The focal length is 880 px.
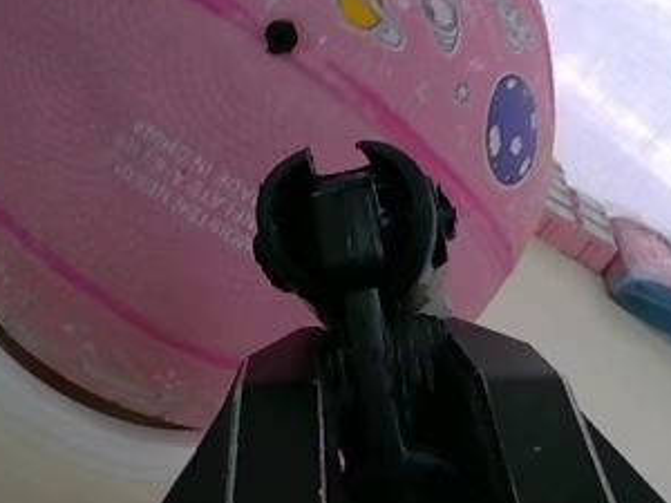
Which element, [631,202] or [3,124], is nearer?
[3,124]

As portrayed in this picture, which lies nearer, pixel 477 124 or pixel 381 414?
pixel 381 414

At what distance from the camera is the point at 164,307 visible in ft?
0.583

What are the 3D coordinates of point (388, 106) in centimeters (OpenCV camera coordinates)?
(1.0, -2.8, 17.4)

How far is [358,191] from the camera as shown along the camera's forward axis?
91 millimetres

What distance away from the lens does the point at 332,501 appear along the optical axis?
6.8 centimetres

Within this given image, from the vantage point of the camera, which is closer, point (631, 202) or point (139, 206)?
point (139, 206)

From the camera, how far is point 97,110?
0.549 feet

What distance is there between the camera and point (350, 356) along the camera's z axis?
0.086m

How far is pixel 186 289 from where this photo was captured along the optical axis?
0.176 metres

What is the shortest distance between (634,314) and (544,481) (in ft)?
1.847

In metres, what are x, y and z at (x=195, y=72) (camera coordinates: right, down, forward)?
(-0.027, -0.033, 0.166)

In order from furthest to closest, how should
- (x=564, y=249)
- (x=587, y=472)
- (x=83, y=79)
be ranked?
1. (x=564, y=249)
2. (x=83, y=79)
3. (x=587, y=472)

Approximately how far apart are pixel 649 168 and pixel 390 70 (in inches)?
26.47

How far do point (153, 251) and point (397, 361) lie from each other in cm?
9.7

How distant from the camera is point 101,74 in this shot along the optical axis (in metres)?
0.166

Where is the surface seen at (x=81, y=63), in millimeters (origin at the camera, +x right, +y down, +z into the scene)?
(-48, -36, 166)

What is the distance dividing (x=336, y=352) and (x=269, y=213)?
0.055 feet

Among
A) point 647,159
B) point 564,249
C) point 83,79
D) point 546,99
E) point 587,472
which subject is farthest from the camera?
point 647,159

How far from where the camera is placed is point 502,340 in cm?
9.0

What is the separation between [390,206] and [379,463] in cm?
2.8

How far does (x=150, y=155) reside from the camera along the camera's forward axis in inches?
6.64
